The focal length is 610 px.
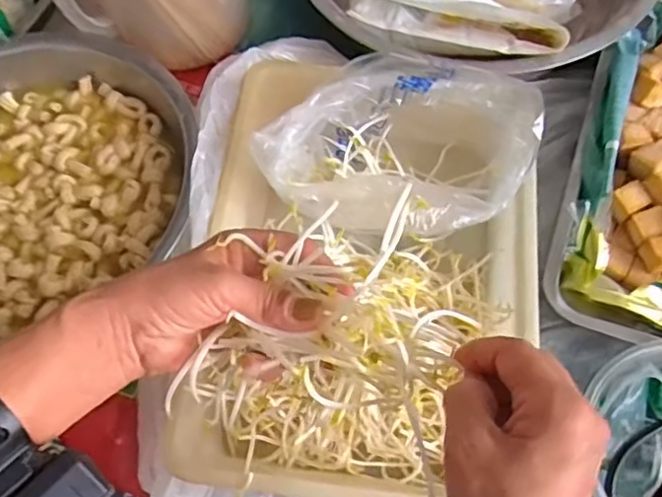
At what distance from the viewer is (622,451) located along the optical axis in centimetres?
45.1

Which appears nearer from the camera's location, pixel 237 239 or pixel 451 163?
pixel 237 239

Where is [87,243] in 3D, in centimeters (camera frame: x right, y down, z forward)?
(-22.1, -0.5, 55.1)

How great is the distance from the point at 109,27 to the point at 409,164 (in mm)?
342

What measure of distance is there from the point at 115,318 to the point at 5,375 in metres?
0.057

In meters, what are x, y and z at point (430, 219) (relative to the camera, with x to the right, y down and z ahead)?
(0.081, -0.024, 0.499)

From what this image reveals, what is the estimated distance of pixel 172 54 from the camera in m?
0.648

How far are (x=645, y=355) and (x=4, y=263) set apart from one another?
1.755 feet

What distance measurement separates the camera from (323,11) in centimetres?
58.3

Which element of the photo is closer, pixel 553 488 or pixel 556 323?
pixel 553 488

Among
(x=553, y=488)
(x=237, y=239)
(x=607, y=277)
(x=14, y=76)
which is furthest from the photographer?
(x=14, y=76)

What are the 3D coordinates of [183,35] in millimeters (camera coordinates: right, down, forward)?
(-154, -223, 634)

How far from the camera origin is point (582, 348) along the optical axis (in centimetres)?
53.7

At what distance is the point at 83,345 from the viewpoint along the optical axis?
0.314 meters

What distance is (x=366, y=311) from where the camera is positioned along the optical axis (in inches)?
11.94

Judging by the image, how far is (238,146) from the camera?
21.63 inches

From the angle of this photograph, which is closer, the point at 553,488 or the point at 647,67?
the point at 553,488

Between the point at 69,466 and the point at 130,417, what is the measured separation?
0.745 feet

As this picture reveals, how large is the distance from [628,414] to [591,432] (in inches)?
9.35

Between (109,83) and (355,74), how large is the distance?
0.896ft

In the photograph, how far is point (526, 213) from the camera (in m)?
0.509

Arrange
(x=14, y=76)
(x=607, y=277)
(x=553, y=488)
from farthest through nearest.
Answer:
(x=14, y=76), (x=607, y=277), (x=553, y=488)

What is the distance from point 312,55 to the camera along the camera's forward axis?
1.986ft
